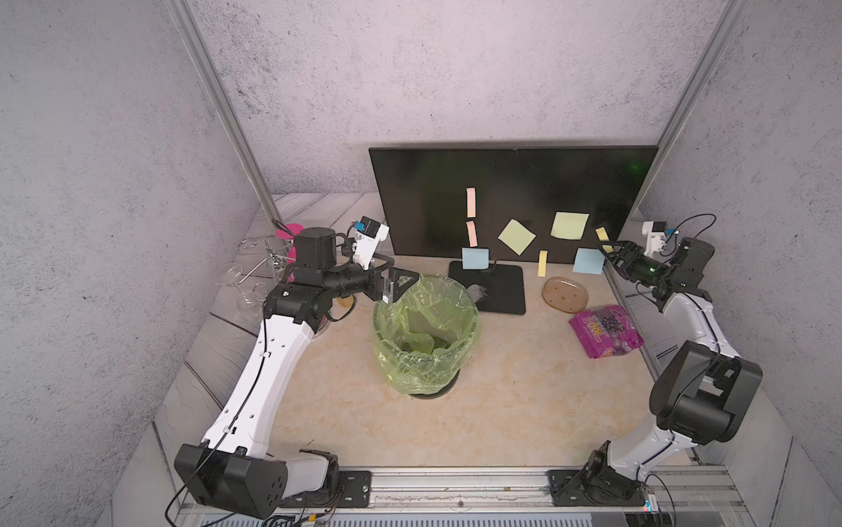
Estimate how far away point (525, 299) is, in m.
1.091
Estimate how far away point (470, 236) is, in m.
0.889
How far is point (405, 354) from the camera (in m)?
0.670
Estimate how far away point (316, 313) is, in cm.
50.3
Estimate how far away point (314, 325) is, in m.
0.507
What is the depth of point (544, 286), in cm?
111.5
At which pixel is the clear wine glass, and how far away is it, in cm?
(231, 273), 80.3 cm
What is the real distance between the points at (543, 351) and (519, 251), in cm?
31.5
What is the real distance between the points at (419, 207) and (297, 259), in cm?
70.2
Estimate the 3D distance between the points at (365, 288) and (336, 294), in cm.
5.7
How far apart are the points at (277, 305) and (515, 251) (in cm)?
62.1
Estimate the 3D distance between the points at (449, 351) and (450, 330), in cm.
19.6
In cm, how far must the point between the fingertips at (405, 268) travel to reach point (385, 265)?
5.2
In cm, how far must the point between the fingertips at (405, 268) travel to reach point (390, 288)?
10.5
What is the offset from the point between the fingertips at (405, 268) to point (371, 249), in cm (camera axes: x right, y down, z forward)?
-5.6, -3.2, -8.7
